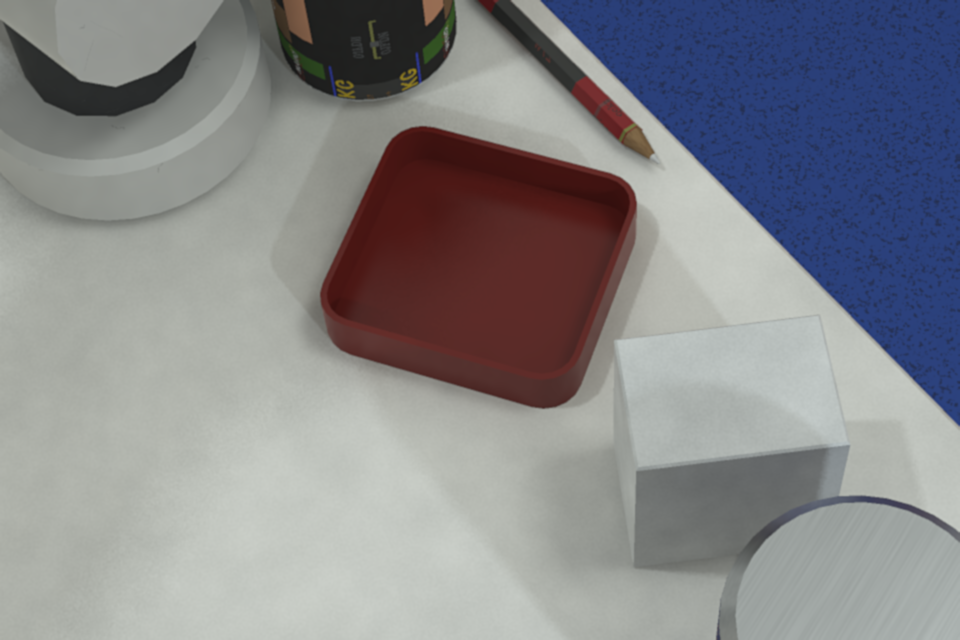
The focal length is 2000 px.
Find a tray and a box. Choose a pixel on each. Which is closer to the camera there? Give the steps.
Tray: at (481, 266), depth ≈ 69.1 cm
Box: at (723, 434), depth ≈ 57.8 cm
Depths: 57.8 < 69.1
Answer: box
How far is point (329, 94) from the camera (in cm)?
73.1
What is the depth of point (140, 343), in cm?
68.6
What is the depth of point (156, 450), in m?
0.664
